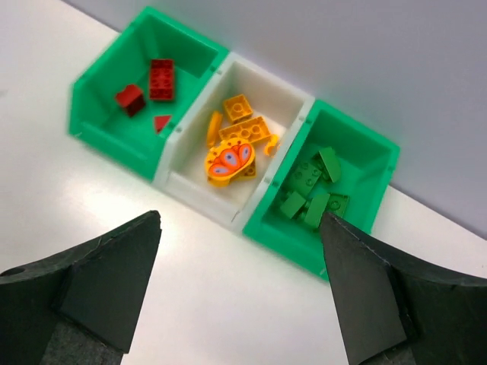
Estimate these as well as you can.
[request] If this photo were flipped top to bottom, which half would the small red lego near (129, 98) appear in, right or left?
[reply] left
[request] Would pulling the small red lego near (129, 98) toward the orange lego near (237, 108) mean dragging it to the left in the image?
[reply] no
